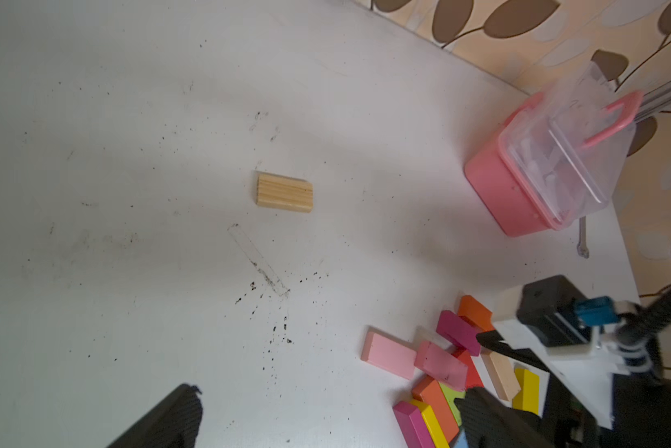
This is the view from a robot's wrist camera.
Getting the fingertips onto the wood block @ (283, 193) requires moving 5.2 centimeters left, 0.2 centimeters up and 22.2 centimeters forward.
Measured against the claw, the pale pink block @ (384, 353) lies right.
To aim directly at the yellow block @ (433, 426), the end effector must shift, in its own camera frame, down.
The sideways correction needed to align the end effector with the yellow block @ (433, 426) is 10.3 centimeters right.
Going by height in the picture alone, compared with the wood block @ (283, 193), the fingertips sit lower.
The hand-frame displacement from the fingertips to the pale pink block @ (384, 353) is 5.6 centimeters right, 14.2 centimeters down and 15.0 centimeters forward.
